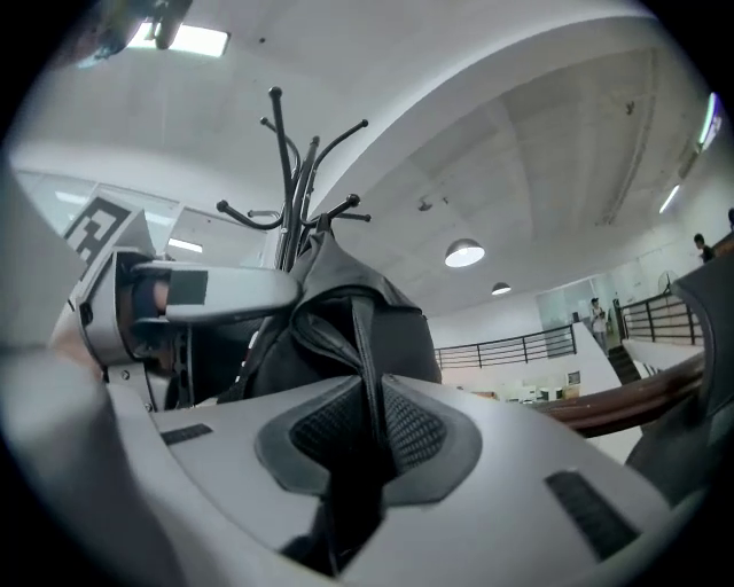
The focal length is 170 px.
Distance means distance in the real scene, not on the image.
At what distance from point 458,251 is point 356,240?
2217 millimetres

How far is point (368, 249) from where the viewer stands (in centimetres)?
384.7

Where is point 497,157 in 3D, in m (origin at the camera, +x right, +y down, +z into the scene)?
(1.874, -2.036, 1.879)

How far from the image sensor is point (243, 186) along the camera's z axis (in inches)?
57.95

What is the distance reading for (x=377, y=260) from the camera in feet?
13.950

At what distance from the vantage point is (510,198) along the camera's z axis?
8.199 feet

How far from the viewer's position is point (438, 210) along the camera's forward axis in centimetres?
287.6

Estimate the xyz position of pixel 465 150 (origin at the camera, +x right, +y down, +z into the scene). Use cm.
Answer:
(131.0, -201.6, 188.3)

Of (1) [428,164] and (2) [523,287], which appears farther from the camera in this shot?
(2) [523,287]

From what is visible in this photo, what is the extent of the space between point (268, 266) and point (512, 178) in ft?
12.366

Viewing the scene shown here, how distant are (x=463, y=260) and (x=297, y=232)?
2.291 m

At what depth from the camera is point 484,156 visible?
1905 millimetres

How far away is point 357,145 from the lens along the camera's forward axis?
0.890m

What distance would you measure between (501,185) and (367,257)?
3.125 metres

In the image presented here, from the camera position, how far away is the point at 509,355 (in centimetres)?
436.4

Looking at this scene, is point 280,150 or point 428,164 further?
point 428,164

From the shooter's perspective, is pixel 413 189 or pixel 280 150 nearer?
pixel 280 150
